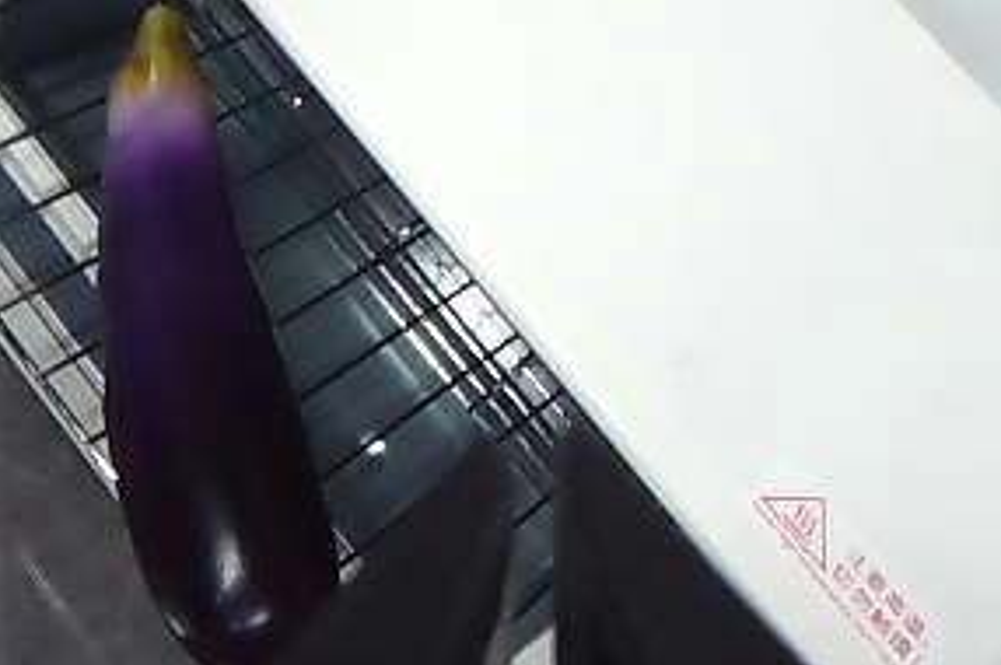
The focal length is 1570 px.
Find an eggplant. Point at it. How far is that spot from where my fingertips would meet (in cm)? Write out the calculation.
Where the fingertips would meet: at (537, 482), depth ≈ 12.3 cm
Eggplant: at (201, 358), depth ≈ 40.7 cm
Ahead = object depth - fingertip depth = 40.7 - 12.3 = 28.4 cm
Right of the fingertips ≈ -8.4 cm
Down from the fingertips ≈ 3.6 cm
Total distance = sqrt(ahead^2 + right^2 + down^2) = sqrt(28.4^2 + (-8.4)^2 + 3.6^2) = 29.8 cm
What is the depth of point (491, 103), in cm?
40.2
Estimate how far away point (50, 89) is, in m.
0.529
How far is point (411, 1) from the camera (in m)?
0.412
